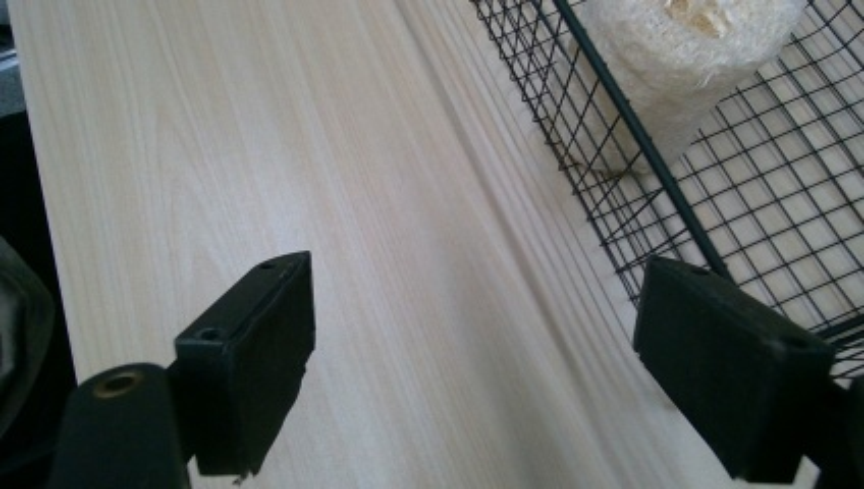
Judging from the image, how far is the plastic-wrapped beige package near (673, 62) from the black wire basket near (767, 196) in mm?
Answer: Around 104 mm.
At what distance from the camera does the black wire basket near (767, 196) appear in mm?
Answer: Roughly 194 mm.
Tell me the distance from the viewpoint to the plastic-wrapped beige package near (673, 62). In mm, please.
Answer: It's roughly 131 mm from the lens.
